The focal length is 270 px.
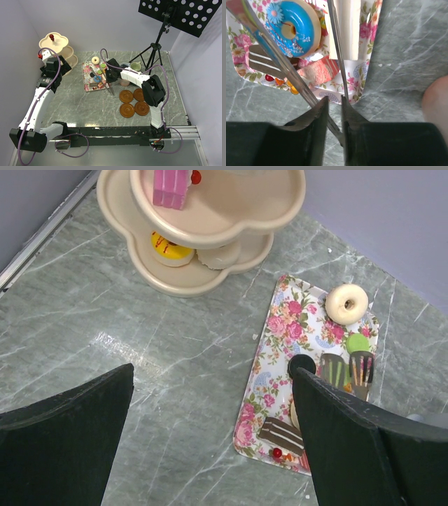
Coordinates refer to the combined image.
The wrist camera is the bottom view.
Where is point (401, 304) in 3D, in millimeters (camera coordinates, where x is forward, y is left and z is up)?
(545, -358, 72)

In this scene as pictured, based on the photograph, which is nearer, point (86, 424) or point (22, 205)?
point (86, 424)

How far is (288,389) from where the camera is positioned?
1.427 ft

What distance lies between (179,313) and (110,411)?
0.990 feet

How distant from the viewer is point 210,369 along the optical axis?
1.345 ft

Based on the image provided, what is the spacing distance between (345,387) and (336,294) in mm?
156

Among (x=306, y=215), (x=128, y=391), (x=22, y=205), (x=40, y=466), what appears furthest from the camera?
(x=306, y=215)

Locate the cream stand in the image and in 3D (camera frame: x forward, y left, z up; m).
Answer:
[210,219], at (0.309, 0.014, 0.136)

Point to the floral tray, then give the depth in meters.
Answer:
(280, 320), 0.456 meters

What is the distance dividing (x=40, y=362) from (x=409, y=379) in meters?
0.613

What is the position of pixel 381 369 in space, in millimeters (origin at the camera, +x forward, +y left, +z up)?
(500, -292, -55)

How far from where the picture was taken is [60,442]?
8.4cm

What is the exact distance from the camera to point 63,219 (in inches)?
15.93

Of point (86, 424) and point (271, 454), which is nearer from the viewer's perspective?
point (86, 424)

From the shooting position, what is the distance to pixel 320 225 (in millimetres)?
524

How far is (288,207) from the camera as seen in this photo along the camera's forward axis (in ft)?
1.105

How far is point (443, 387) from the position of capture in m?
0.534

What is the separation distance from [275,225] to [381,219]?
0.270m

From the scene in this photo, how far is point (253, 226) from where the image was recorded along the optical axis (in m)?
0.314
